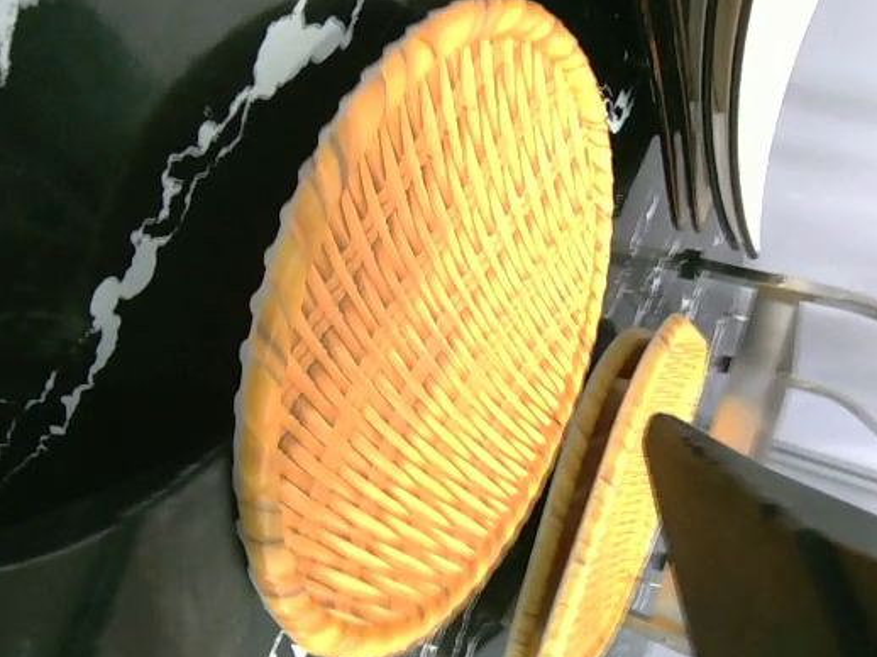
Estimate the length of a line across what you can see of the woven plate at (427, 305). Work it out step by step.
True size ≈ 15.6 cm
Edges: (320, 655), (522, 0)
Size in pixels = √((522 − 320)² + (655 − 0)²) = 685 px
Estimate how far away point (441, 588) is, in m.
0.206
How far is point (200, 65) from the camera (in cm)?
11.4
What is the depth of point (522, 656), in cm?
29.6
